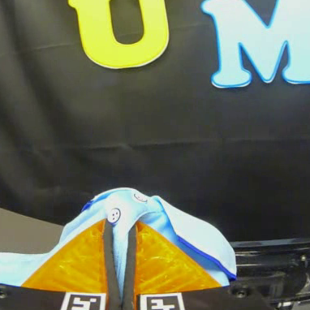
[request] distance from camera to the spot at (26,66) (cm)? No need to be exact.
[reply] 76 centimetres.
[request] As seen in the photo, which lies farther from the camera: the spot at (67,113) or the spot at (235,96)?
[reply] The spot at (67,113).
[request] Camera distance of the spot at (106,134) (cm)? No need to be exact.
[reply] 85 centimetres.
[request] Estimate depth: the spot at (19,86). Report lengths in cm. No need to be exact.
[reply] 79 centimetres.
[request] What is the depth value of the spot at (161,128) (cm)? No need to be exact.
[reply] 80 centimetres.
[request] What's the range from the camera to the spot at (166,127) (cm)? No need to be exact.
[reply] 80 centimetres.
